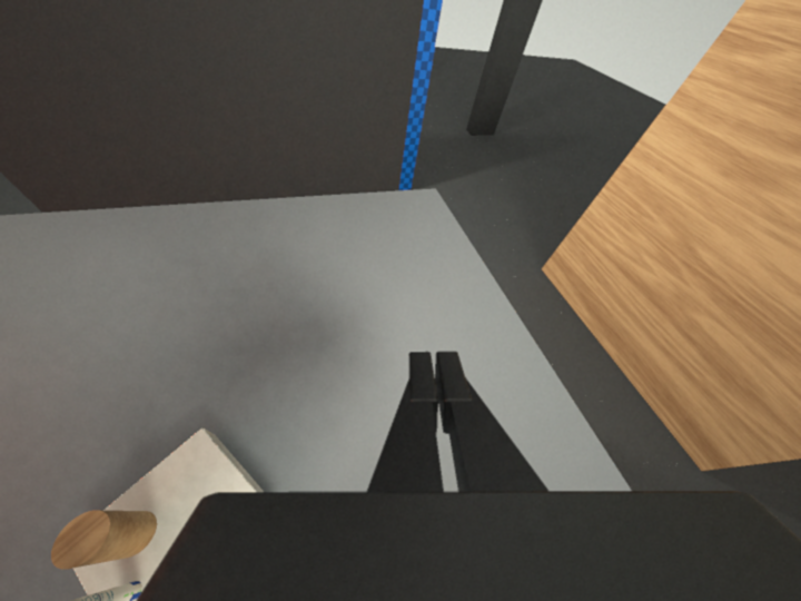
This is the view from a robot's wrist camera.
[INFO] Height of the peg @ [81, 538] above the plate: 1.5 in
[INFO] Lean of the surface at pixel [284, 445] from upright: 90 deg
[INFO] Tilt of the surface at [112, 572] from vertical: 90 deg
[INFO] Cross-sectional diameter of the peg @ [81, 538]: 0.8 in
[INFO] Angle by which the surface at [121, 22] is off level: 90 deg
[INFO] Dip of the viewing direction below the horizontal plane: 52 deg
